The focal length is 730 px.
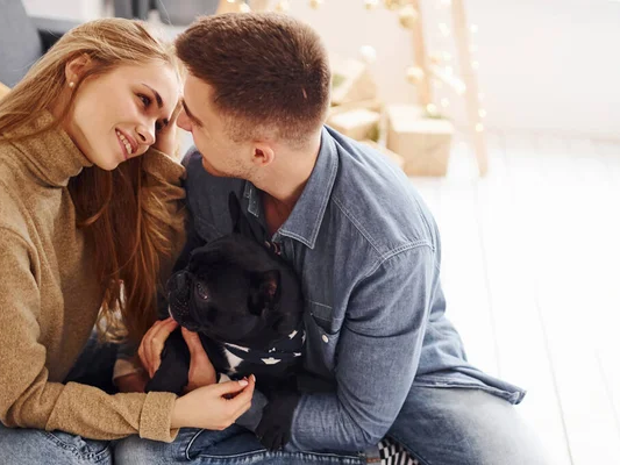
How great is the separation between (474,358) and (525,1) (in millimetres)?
1717

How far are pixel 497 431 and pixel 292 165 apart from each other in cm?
70

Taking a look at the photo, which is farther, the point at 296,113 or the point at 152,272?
the point at 152,272

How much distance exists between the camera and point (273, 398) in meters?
1.61

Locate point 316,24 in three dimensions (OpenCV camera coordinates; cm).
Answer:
(3, -95, 336)

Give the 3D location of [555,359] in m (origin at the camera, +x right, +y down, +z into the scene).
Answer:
(0.77, 0.40, 2.30)

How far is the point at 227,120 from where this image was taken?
1.39 meters

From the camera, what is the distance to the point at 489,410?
1583mm

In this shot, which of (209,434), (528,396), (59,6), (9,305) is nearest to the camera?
(9,305)

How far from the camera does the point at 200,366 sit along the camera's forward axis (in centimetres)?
161

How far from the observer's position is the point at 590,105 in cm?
341

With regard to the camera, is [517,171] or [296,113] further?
[517,171]

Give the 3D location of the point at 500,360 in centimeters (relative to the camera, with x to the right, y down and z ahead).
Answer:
(59, 40, 227)

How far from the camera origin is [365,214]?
143 cm

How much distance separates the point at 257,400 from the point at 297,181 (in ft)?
1.63

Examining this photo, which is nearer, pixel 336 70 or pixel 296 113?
pixel 296 113

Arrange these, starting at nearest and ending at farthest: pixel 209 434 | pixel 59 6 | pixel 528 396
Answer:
1. pixel 209 434
2. pixel 528 396
3. pixel 59 6

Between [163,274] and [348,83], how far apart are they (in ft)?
5.06

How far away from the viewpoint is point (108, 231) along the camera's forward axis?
1607 millimetres

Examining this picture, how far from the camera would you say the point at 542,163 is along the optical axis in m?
3.27

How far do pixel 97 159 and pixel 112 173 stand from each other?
0.19 meters

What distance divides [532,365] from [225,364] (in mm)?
1087

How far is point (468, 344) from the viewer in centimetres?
232
